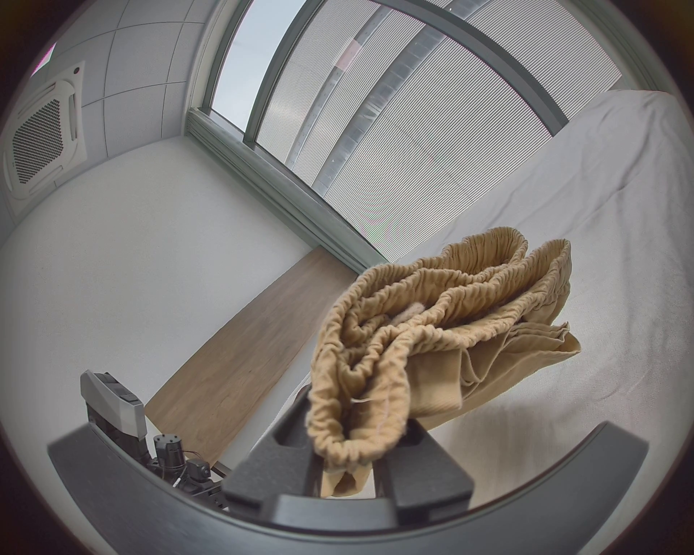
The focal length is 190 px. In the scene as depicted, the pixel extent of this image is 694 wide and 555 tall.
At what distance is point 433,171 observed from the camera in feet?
3.074

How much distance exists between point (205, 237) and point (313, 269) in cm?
78.3

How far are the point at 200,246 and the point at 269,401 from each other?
1015 mm

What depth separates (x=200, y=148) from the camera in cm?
138.6

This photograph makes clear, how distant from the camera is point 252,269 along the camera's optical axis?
3.741ft

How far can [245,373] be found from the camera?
2.536ft

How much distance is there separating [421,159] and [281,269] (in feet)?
3.706

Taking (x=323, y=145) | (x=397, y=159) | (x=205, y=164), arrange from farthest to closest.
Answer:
(x=205, y=164), (x=323, y=145), (x=397, y=159)

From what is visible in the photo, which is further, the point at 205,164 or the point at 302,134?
the point at 205,164

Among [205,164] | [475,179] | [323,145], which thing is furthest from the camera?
[205,164]

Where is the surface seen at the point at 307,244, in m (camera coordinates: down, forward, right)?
(-0.271, 1.488, -0.316)

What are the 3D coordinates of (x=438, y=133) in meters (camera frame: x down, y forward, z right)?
(-0.791, 0.806, 0.504)

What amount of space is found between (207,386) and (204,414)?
0.128m

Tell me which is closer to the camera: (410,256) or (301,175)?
(410,256)

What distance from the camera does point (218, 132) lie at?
1.175m

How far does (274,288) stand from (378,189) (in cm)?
91.6

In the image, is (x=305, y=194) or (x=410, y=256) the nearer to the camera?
(x=410, y=256)

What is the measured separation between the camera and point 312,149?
46.93 inches

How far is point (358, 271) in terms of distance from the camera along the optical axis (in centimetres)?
144.2

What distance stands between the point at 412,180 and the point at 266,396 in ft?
4.646

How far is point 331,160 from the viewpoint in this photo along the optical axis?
3.885 ft

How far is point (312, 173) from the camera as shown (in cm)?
131.1

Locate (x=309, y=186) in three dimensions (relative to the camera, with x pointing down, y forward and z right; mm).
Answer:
(-727, 1385, -293)
